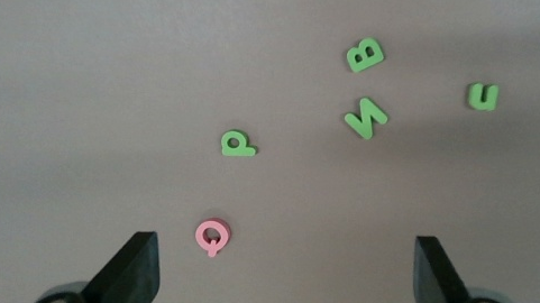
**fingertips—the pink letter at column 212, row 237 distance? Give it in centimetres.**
30.2

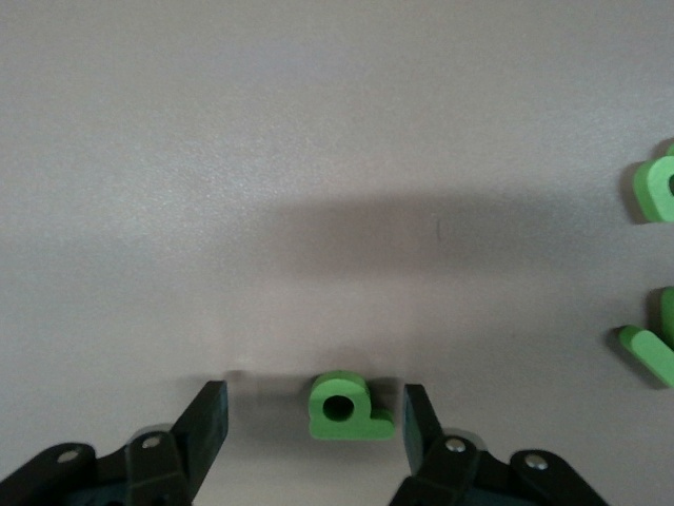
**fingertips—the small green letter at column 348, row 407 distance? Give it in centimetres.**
1.4

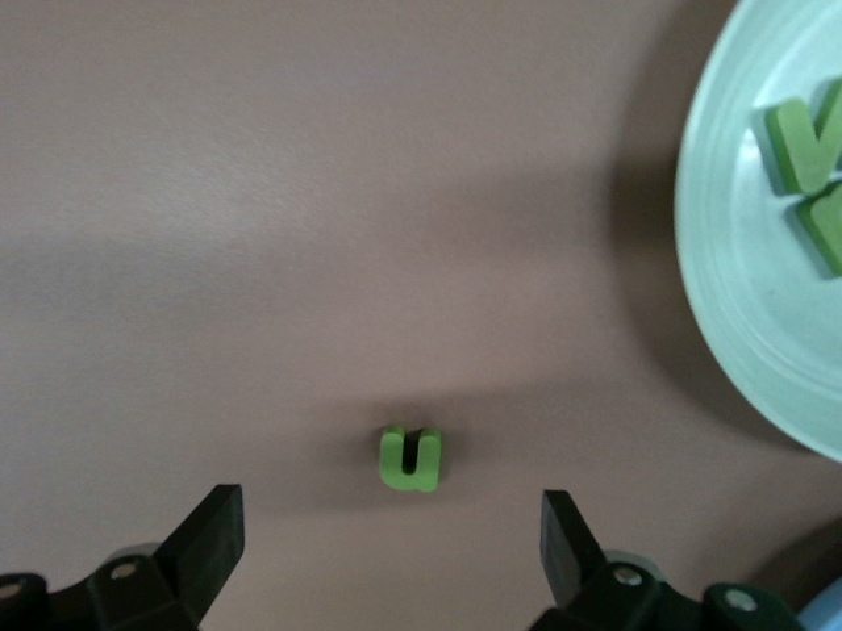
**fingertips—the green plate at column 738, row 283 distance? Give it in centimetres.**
14.3

